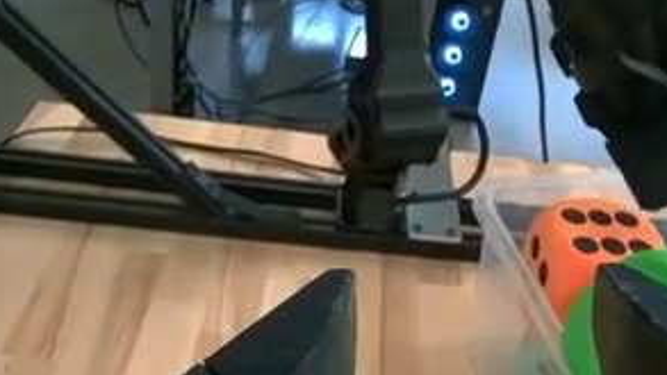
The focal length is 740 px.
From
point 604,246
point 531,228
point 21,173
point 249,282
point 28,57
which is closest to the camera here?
point 604,246

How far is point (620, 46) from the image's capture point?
14.08 inches

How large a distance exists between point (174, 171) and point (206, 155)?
0.135 metres

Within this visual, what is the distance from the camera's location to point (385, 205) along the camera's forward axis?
0.670 m

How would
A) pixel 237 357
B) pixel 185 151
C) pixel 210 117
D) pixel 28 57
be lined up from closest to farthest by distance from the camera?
pixel 237 357 < pixel 28 57 < pixel 185 151 < pixel 210 117

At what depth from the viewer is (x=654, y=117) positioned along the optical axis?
0.371 m

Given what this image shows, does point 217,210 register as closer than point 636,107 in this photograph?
No

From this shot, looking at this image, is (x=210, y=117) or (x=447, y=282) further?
(x=210, y=117)

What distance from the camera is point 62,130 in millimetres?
770

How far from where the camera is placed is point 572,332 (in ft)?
1.220

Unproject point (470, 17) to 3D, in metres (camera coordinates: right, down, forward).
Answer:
(0.435, -0.543, 2.315)

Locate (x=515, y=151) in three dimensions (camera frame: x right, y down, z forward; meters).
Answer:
(0.616, -0.124, 2.452)

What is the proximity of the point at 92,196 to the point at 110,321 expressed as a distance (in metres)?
0.143

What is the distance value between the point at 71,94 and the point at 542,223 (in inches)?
14.77

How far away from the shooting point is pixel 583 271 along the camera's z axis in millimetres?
439

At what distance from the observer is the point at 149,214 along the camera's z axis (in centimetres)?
67.5

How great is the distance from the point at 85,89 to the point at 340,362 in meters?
0.552

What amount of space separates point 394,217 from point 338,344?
0.597 m

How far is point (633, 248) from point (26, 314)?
17.58 inches

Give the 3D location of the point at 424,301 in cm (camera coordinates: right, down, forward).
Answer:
(7.9, 9.8, 63.7)

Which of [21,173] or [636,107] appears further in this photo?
[21,173]

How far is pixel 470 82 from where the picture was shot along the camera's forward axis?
2.456 meters

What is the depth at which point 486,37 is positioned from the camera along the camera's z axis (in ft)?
7.752
